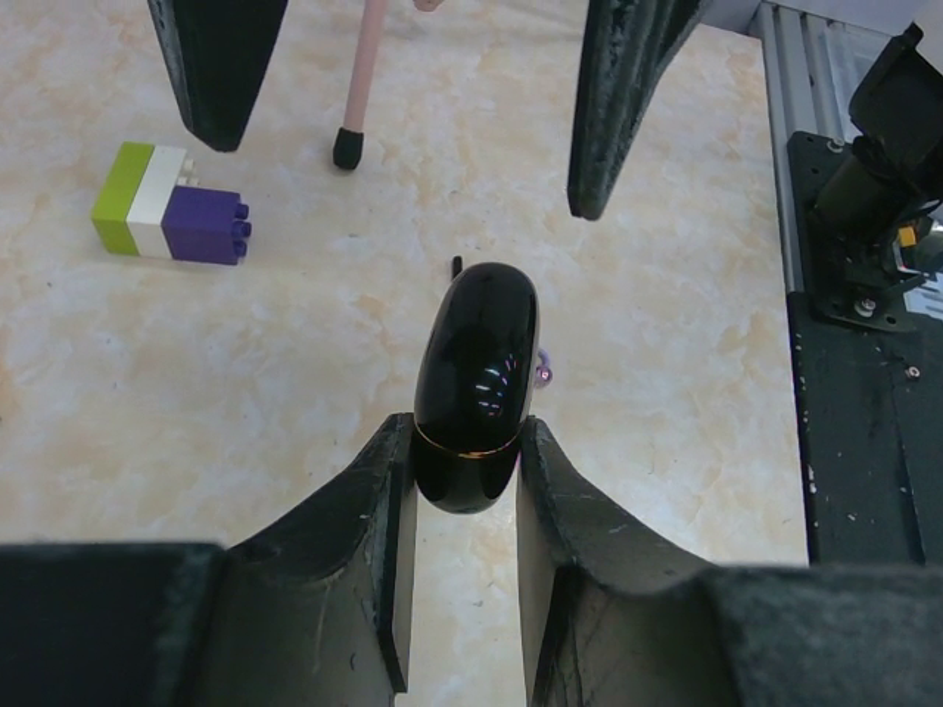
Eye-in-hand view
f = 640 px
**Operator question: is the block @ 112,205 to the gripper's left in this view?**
Yep

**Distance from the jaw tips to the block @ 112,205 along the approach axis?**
The along-axis distance from the fingertips to the block @ 112,205 works out to 8.6 inches.

